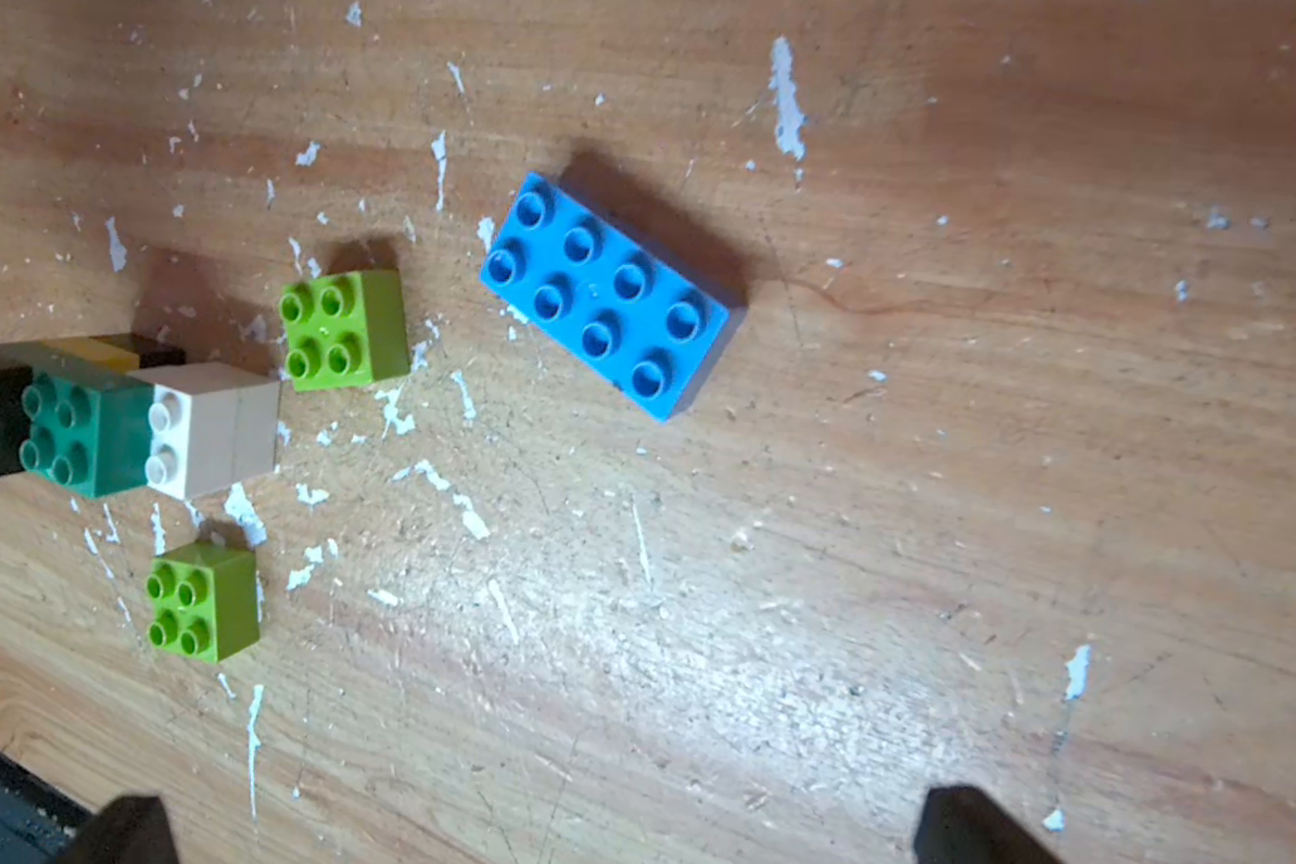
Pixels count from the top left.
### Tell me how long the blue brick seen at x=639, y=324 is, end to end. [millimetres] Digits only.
65

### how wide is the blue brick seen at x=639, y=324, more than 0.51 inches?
Yes.

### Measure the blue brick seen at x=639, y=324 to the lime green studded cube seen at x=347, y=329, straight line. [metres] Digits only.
0.095

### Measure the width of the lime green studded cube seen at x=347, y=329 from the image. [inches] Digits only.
1.5

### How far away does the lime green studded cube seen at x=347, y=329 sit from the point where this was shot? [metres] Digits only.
0.255

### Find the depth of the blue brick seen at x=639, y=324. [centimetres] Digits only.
21.0

